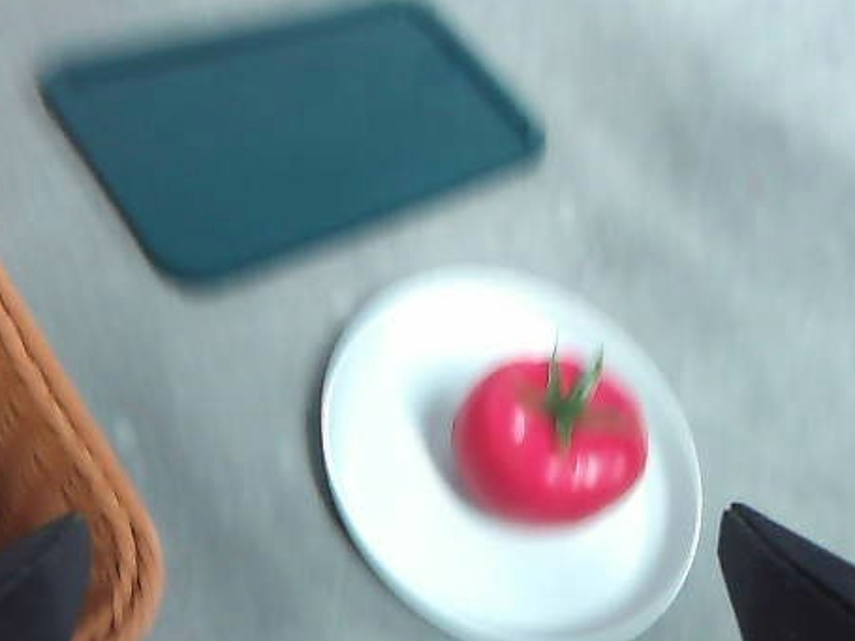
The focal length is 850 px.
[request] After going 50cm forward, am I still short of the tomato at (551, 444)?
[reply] No
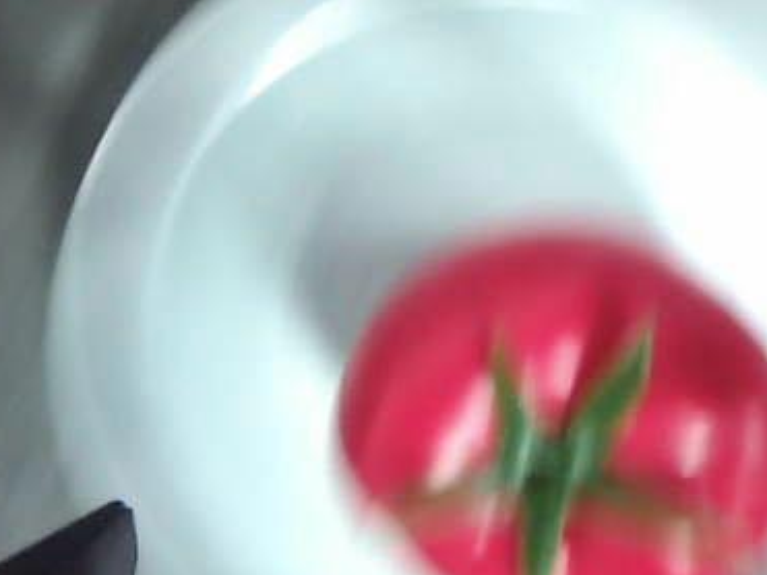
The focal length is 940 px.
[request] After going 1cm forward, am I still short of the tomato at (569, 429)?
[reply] Yes
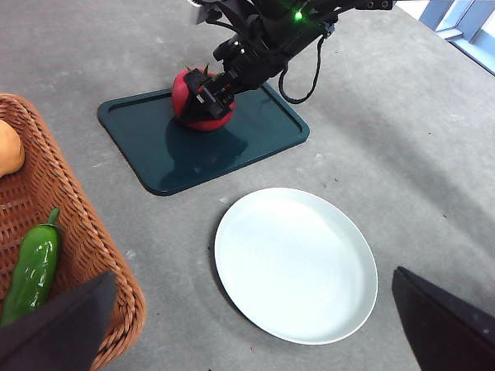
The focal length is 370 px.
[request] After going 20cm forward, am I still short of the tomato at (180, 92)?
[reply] Yes
